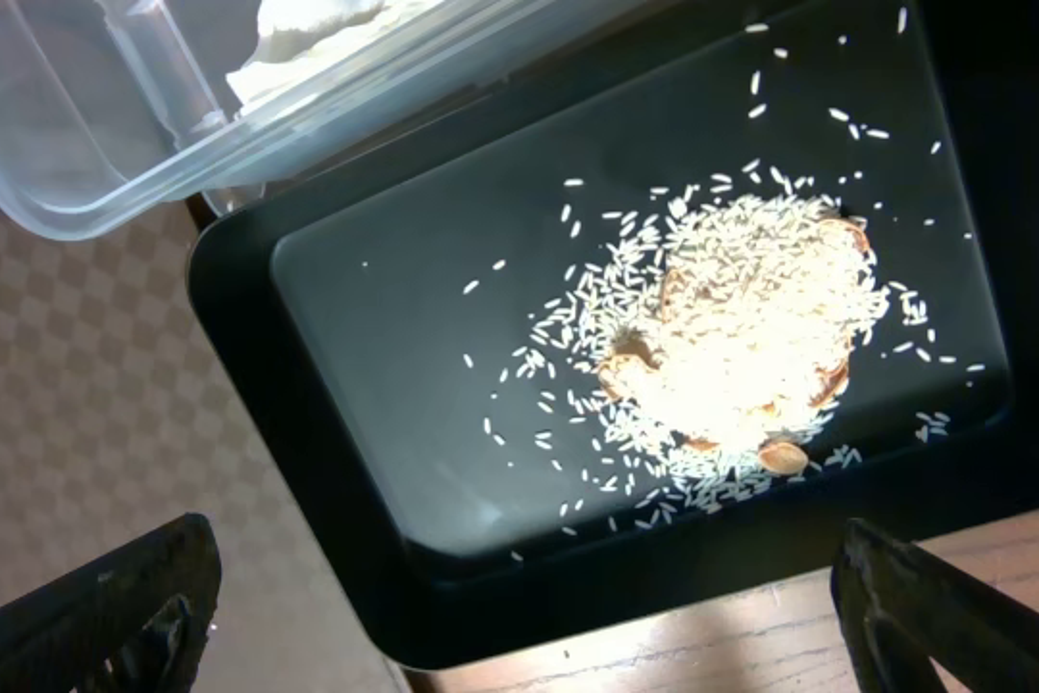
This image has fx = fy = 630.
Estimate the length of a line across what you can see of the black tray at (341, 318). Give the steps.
Physical size ≈ 19.7 cm
Edge pixels: (590, 46), (738, 588)
Size in pixels = √((738 - 590)² + (588 - 46)²) = 562 px
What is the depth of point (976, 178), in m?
0.21
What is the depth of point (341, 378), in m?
0.26
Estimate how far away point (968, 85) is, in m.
0.20
